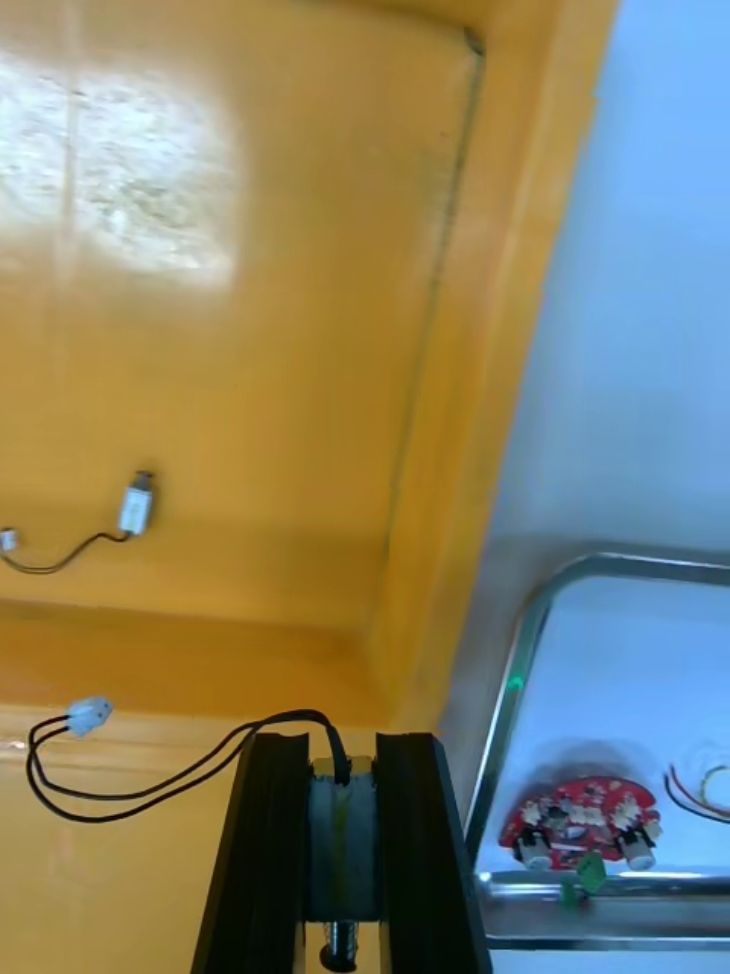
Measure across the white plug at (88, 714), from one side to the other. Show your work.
Physical size ≈ 1.2 cm
Opposite edges: (79, 700), (96, 726)
Size in the image = √((96 − 79)² + (726 − 700)²) = 31 px
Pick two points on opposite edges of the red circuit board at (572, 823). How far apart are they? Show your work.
Physical size ≈ 9.1 cm
Opposite edges: (501, 835), (654, 810)
Size in the image = √((654 − 501)² + (835 − 810)²) = 155 px
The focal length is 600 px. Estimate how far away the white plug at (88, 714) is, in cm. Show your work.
Depth = focal length × physical size ÷ size in the image = 600 × 1.2 ÷ 31 = 23.2 cm
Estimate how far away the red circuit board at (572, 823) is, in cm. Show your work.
Depth = focal length × physical size ÷ size in the image = 600 × 9.1 ÷ 155 = 35.2 cm
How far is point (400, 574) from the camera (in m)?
0.268
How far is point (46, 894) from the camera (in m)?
0.338
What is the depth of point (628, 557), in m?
0.274
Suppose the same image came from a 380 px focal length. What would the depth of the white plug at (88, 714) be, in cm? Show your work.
Depth = focal length × physical size ÷ size in the image = 380 × 1.2 ÷ 31 = 14.7 cm
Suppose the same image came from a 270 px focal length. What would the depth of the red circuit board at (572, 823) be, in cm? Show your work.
Depth = focal length × physical size ÷ size in the image = 270 × 9.1 ÷ 155 = 15.9 cm
